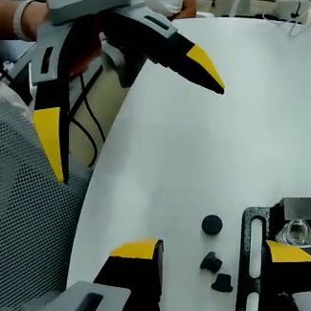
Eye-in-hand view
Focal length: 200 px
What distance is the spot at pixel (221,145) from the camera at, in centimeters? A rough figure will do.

Roughly 22 centimeters from the viewpoint.

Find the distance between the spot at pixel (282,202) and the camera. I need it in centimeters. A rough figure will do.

About 13 centimeters from the camera.

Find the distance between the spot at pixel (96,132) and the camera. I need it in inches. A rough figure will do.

I'd say 54 inches.

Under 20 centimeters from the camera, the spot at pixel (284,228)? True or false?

true

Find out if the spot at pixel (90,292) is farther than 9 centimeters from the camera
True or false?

false

